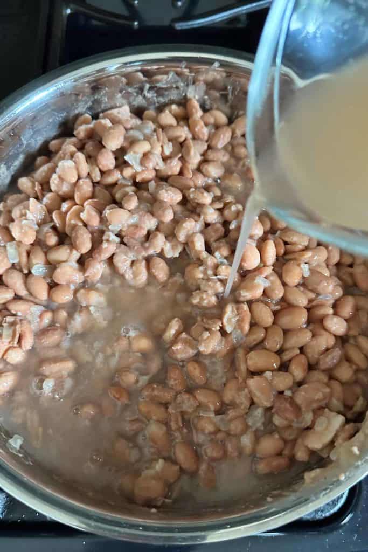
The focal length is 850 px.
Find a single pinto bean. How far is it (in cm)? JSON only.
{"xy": [262, 361], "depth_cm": 38.6}
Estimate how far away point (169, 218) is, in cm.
42.4
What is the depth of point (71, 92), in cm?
42.4
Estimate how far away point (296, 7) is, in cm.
35.1
